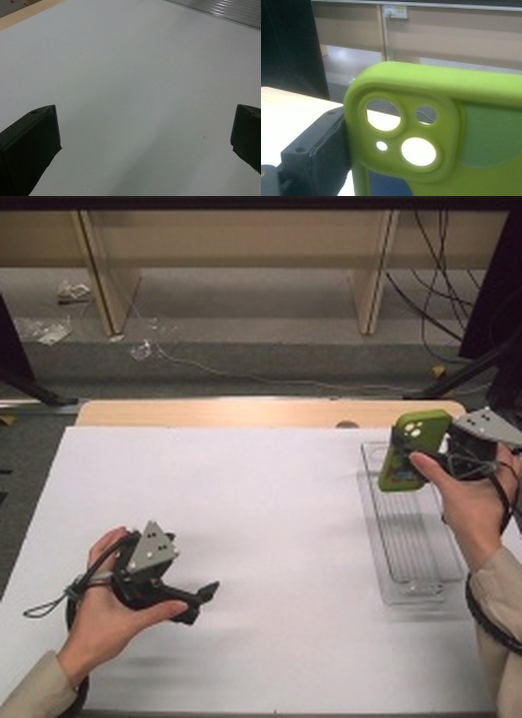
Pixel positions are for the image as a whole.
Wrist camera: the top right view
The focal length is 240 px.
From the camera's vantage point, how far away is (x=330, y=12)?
74.66 inches

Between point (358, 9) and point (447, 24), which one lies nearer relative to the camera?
point (447, 24)

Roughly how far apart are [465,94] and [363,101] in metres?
0.035

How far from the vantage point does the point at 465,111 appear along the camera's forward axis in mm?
75

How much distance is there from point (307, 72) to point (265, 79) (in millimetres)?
246

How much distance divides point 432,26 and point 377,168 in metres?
1.588

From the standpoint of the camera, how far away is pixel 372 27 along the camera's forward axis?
1.782 meters

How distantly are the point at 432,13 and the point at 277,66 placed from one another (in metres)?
1.033

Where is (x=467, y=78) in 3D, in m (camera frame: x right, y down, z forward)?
(0.025, -0.006, 0.076)

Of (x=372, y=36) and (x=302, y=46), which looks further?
(x=372, y=36)

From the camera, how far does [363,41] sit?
1889mm

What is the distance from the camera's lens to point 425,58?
171.3 centimetres

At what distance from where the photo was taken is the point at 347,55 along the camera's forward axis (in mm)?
2673

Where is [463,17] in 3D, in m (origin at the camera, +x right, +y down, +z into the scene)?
(0.452, -0.507, 1.447)

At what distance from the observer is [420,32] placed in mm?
1633

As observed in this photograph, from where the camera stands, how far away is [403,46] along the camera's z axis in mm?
1753

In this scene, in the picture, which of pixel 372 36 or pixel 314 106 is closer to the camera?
pixel 314 106

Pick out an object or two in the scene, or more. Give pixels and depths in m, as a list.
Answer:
- phone case (458,155): 0.081 m
